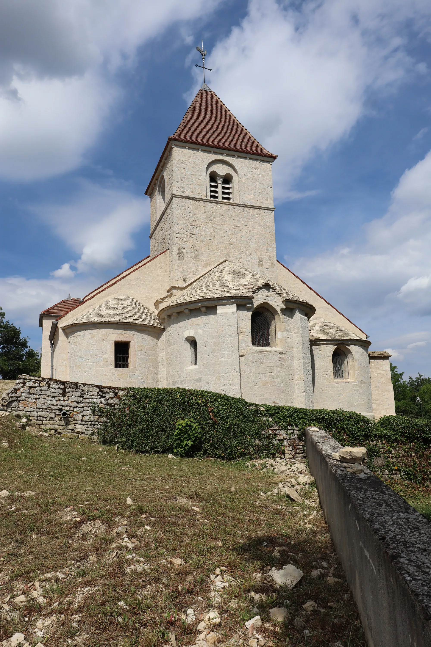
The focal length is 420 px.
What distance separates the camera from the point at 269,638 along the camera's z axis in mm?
3596

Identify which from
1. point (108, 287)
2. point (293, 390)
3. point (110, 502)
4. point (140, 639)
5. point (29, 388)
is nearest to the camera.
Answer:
point (140, 639)

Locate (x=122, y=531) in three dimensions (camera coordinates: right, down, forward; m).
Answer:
(-1.24, 2.76, 5.62)

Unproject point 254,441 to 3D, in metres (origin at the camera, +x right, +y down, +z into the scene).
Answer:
(1.09, 3.28, 11.75)

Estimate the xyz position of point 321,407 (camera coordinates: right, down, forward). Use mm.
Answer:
(4910, 3903, 19578)

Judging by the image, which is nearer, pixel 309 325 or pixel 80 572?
pixel 80 572

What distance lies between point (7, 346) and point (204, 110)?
3410cm

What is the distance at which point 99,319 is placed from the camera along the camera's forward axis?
17734 millimetres

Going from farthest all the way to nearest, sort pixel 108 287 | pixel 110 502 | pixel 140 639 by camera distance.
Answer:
pixel 108 287 → pixel 110 502 → pixel 140 639

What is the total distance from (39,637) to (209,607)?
5.05 ft

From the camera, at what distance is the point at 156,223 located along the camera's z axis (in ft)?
82.4

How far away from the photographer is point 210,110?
25891 millimetres

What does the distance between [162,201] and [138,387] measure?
1473 cm

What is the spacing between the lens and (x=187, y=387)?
55.1ft

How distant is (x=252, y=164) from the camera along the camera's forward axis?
78.1ft

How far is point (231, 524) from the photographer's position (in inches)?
239

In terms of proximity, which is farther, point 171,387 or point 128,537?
point 171,387

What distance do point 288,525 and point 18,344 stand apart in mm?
46918

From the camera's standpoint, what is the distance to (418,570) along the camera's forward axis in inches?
93.0

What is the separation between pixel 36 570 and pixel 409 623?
4.11m

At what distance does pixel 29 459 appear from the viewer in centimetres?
959

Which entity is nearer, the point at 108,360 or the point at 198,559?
the point at 198,559

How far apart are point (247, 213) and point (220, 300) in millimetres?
8325
